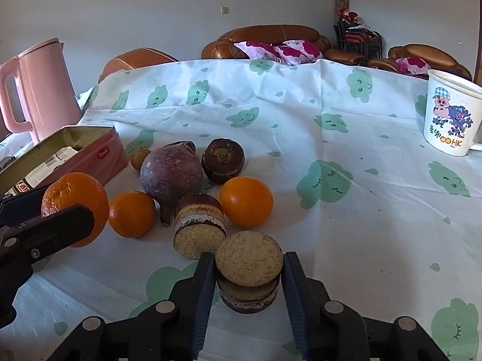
After rotating the image 180 degrees, is the pink kettle on the left or right of the round brown layered snack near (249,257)?
right

Would nudging the white cartoon mug rightward in the camera's view give it more room from the round brown layered snack?
yes

If the white cartoon mug were pushed straight toward the pink kettle, which way would it move from the camera's view, left or right?
left

A robot ignoring depth compares the image sizes of the pink kettle and the white cartoon mug. Would it underestimate or overestimate the true size of the white cartoon mug relative to the pink kettle?
overestimate

Discarding the one that sits lower in the picture, which of the white cartoon mug or the round brown layered snack is kept?
the white cartoon mug

